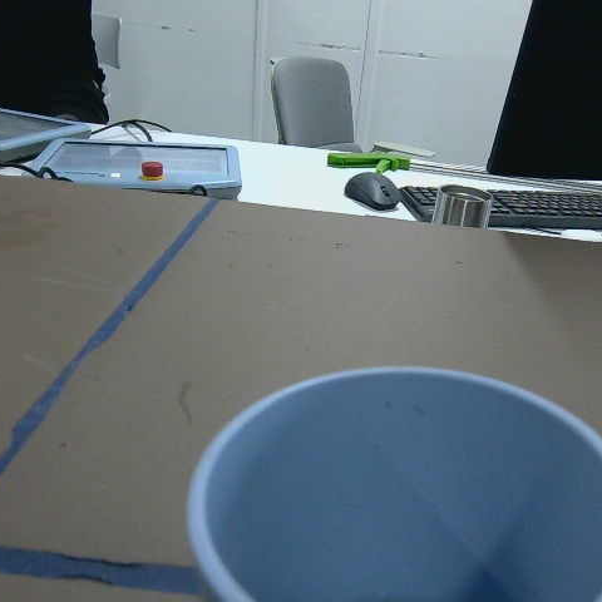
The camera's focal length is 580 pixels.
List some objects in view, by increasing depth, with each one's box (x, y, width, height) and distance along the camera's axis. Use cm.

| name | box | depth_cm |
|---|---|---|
| shiny metal cup | [431, 184, 62, 44] | 58.3 |
| black computer mouse | [345, 172, 55, 39] | 91.0 |
| green plastic tool | [327, 152, 83, 21] | 111.4 |
| gray chair | [271, 56, 163, 101] | 163.4 |

